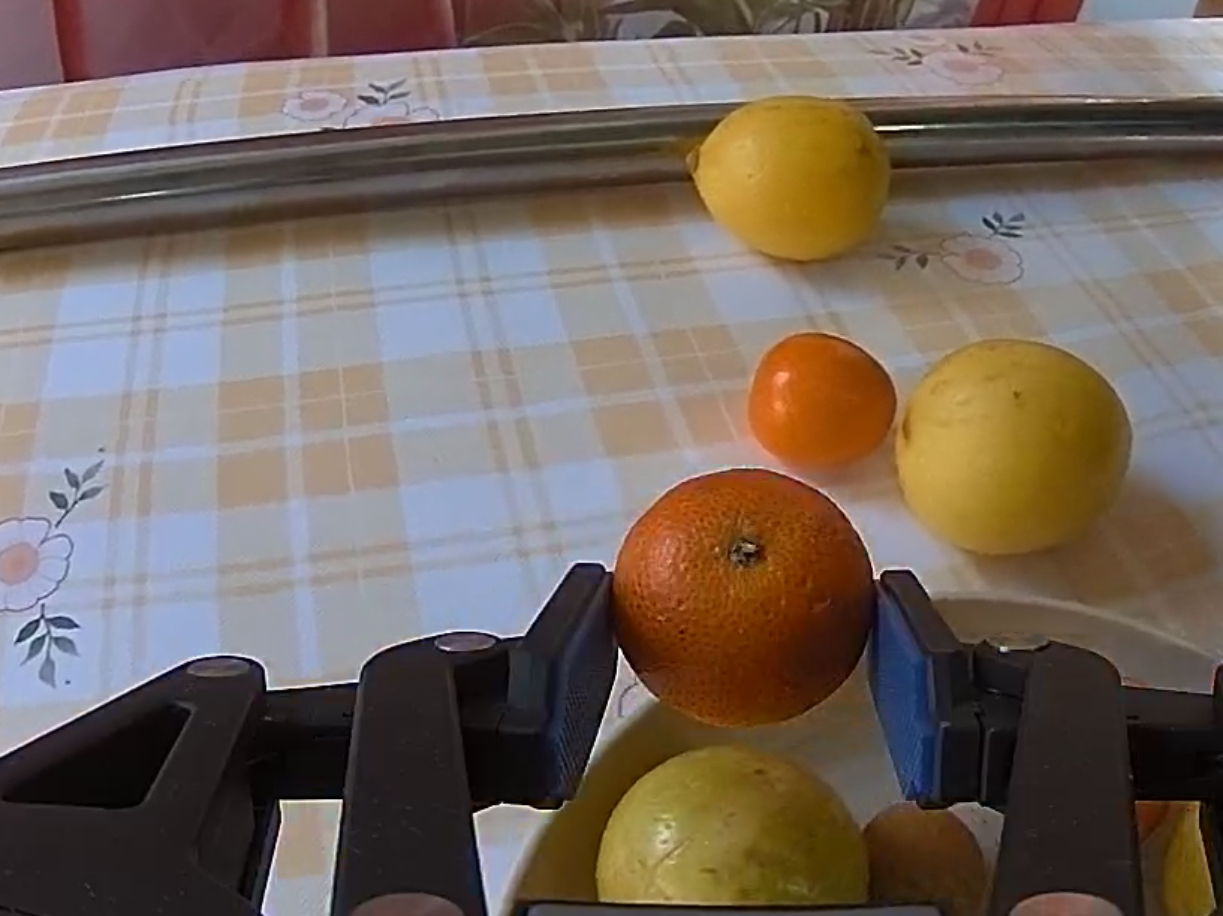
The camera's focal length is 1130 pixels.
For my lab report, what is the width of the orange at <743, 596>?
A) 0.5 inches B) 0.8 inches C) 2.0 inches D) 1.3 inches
D)
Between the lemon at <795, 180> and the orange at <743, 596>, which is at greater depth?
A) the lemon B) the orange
A)
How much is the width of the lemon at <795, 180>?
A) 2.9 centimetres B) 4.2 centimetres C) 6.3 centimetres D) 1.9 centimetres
C)
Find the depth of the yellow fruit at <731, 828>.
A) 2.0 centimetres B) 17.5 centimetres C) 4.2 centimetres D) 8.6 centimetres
B)
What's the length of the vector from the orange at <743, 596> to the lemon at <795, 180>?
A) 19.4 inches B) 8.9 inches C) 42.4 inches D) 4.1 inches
B)
